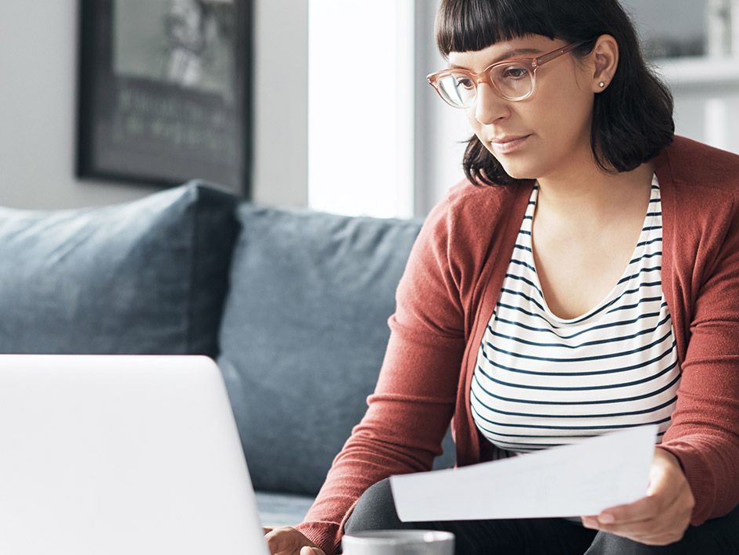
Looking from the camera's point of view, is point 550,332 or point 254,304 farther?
point 254,304

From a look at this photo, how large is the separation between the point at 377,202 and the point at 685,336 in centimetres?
306

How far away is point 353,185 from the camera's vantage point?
13.5 ft

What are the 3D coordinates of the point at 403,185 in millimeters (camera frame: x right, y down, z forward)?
(112, -300, 4259)

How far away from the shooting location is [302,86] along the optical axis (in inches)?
142

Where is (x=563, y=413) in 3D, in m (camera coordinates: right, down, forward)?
(0.19, 0.13, 1.26)

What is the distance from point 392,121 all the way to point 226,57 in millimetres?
1081

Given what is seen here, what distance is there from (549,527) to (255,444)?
0.78m

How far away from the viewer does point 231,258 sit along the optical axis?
83.8 inches

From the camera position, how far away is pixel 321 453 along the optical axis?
1.93 m

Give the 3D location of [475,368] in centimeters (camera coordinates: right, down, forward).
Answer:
(11, 9, 134)

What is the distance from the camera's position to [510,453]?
1.38 metres

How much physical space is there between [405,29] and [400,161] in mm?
421

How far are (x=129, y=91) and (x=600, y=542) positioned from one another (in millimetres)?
2115

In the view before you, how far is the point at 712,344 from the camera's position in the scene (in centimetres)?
117

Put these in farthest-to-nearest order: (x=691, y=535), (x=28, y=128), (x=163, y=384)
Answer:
(x=28, y=128) → (x=691, y=535) → (x=163, y=384)

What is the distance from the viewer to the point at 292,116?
356 centimetres

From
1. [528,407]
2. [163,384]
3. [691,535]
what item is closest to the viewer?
[163,384]

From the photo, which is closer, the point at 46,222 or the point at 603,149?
the point at 603,149

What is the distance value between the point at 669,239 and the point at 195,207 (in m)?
1.01

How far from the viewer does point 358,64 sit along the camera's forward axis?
4.13m

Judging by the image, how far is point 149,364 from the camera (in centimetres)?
89
